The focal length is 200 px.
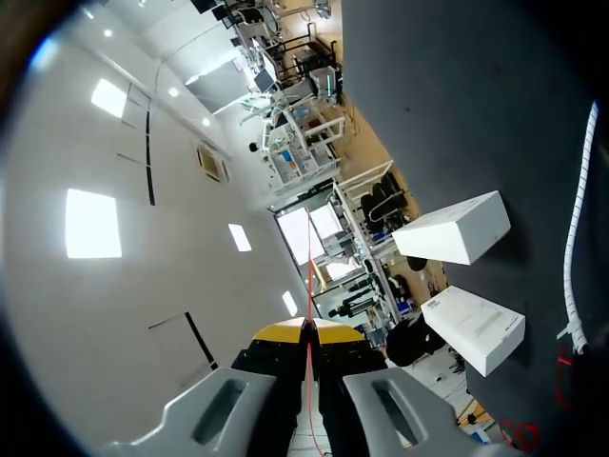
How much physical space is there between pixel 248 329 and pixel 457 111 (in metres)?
3.147

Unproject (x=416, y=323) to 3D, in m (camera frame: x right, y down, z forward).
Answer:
(0.963, 0.813, 1.497)

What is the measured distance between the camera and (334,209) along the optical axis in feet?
7.134

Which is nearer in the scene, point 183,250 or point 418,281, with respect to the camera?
point 183,250

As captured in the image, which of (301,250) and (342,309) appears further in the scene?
(342,309)

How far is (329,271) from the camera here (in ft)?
20.011

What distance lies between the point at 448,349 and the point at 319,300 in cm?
431.0

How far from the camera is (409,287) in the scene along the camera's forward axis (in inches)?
139.51

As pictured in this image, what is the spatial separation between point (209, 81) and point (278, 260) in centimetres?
527.7

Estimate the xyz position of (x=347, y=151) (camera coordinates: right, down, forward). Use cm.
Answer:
(71.3, -152.2, 350.2)

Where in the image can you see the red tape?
(309, 275)

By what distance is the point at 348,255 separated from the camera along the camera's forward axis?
3520mm

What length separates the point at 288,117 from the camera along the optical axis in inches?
109.56

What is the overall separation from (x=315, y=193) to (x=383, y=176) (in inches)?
146.57

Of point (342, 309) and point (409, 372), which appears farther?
point (342, 309)

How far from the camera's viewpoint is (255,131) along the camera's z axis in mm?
4830

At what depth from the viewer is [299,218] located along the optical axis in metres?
2.347

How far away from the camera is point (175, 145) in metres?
2.603
